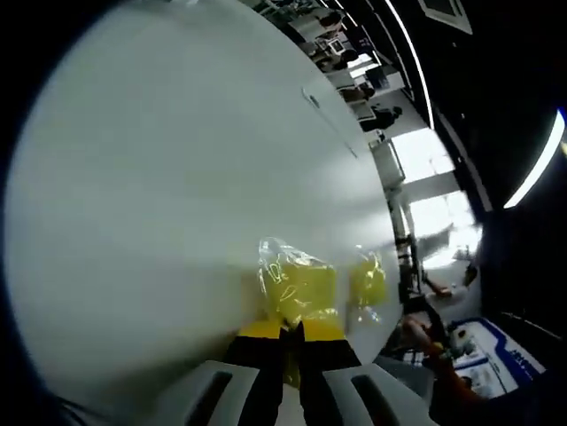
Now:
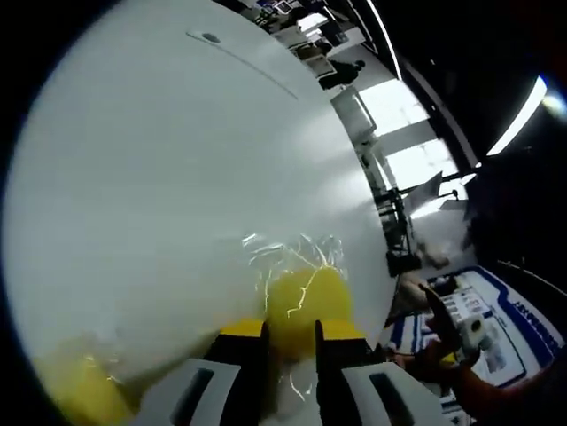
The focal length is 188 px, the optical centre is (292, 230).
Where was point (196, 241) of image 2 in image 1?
[338, 236]
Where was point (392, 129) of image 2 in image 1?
[419, 177]
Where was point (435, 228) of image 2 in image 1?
[445, 276]
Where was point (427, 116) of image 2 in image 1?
[453, 168]
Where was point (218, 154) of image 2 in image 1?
[339, 200]
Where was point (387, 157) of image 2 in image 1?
[410, 204]
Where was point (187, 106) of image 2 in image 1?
[326, 169]
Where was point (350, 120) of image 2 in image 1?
[382, 165]
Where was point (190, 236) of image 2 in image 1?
[337, 234]
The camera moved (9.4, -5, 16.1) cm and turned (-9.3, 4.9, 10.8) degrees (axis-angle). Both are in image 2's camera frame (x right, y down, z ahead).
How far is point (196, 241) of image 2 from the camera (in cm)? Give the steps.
Same point in image 1: (338, 236)
Lens distortion: too large to triangulate
Estimated depth ≈ 9.8 cm
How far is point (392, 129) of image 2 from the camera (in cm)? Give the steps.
Same point in image 1: (419, 177)
Lens distortion: too large to triangulate
Estimated depth ≈ 337.8 cm
